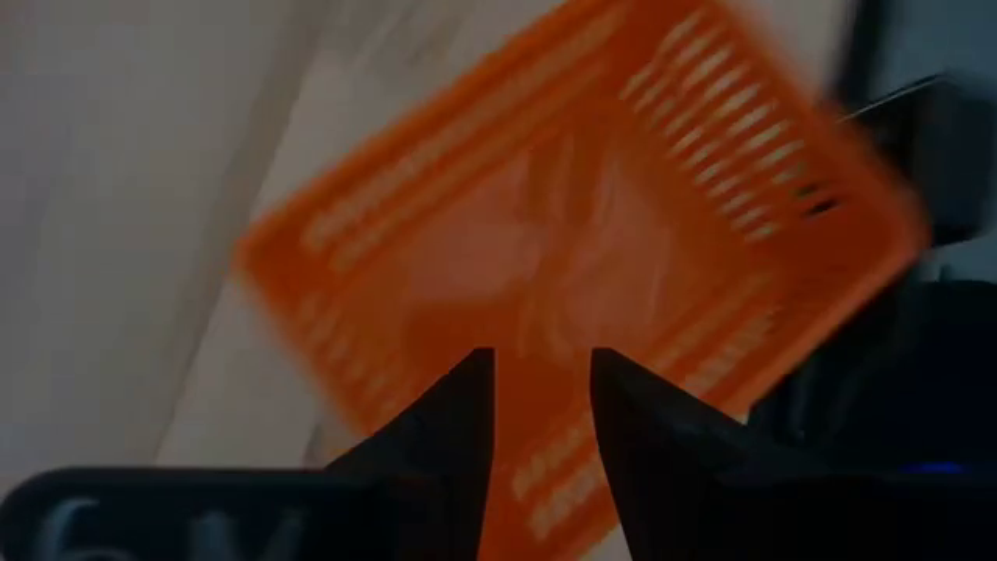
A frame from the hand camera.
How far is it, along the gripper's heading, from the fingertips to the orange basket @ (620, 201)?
around 97 millimetres
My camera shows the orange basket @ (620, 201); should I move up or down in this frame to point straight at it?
up
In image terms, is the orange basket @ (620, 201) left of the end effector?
no
